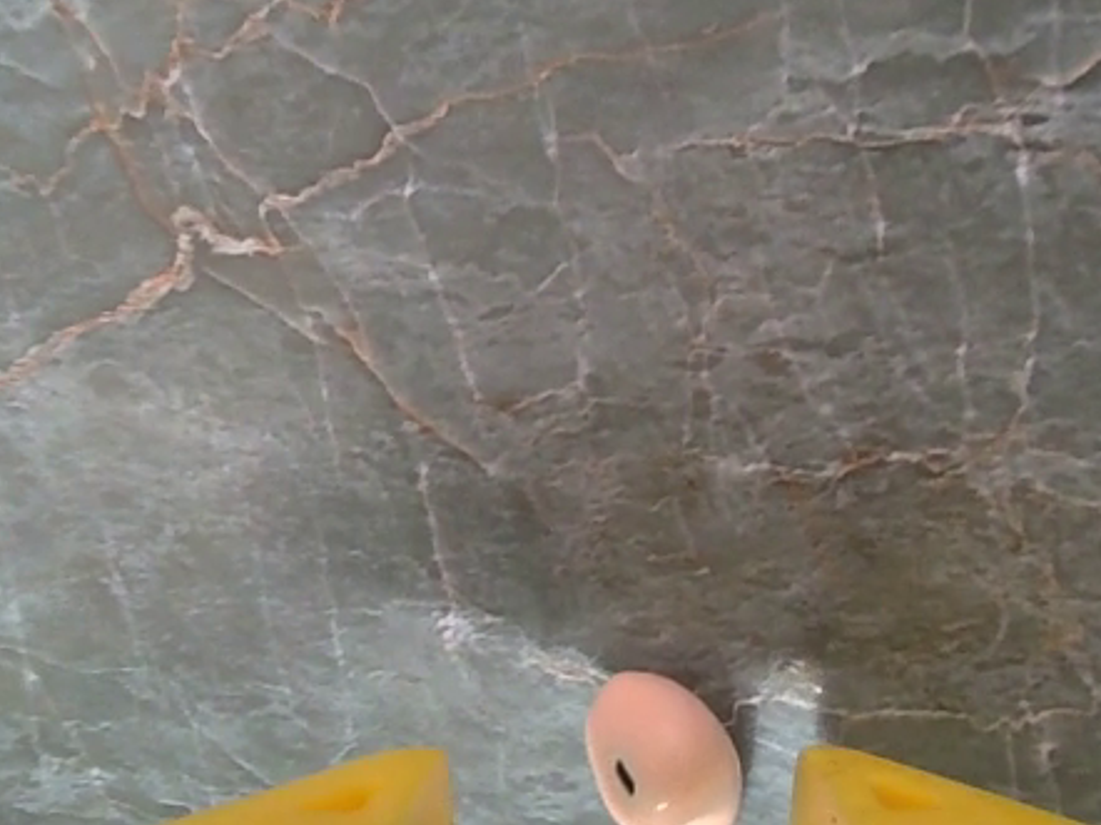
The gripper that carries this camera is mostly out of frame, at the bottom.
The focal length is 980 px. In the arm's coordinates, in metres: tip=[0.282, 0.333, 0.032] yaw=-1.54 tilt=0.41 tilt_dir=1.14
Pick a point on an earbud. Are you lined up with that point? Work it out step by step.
Earbud: at (666, 766)
Where the gripper would land: (641, 756)
Gap right in the picture ≈ 0.002 m
Gap up in the picture ≈ -0.001 m
Picture right, in the arm's axes = (cos(yaw), sin(yaw)) = (cos(-1.54), sin(-1.54)) = (0.031, -1.000)
Picture up, in the arm's axes = (-sin(yaw), cos(yaw)) = (1.000, 0.031)
Move = gap right * picture right + gap up * picture up = 0.002 * (0.031, -1.000) + (-0.001) * (1.000, 0.031) = (-0.001, -0.002) m
Target = tip + move = (0.282, 0.333) + (-0.001, -0.002) = (0.281, 0.331) m
Length of the move = sqrt((-0.001)^2 + (-0.002)^2) = 0.002 m
Lined up (within 0.02 m)? 0.002 < 0.02, so yes
